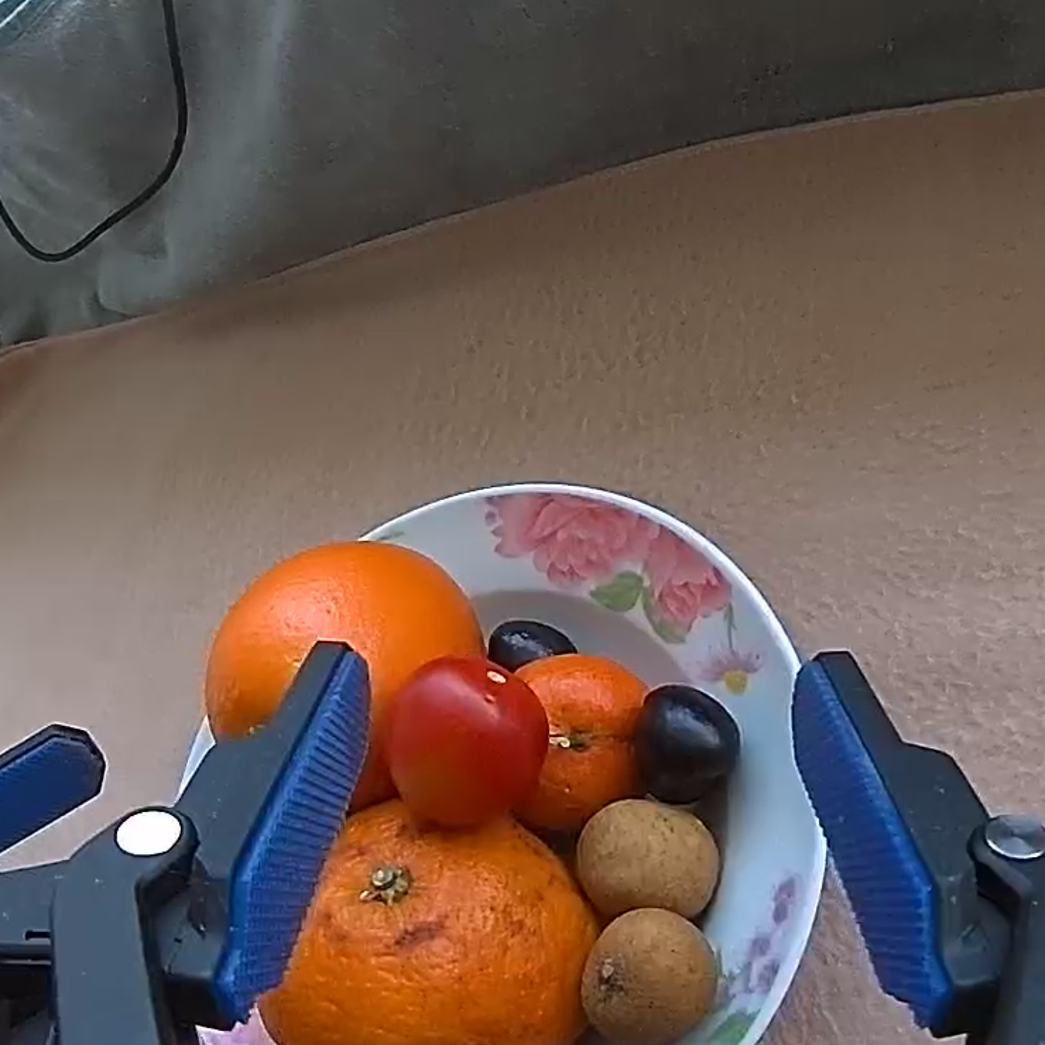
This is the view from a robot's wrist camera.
Measured across, the small dark fruit near 689,739 comes to 2.1 centimetres.
The 3D distance between the bowl near 619,574 and the tomato near 469,739 comes to 7.1 centimetres.
Of the bowl and the small dark fruit near 689,739, the more distant from the viewpoint is the bowl.
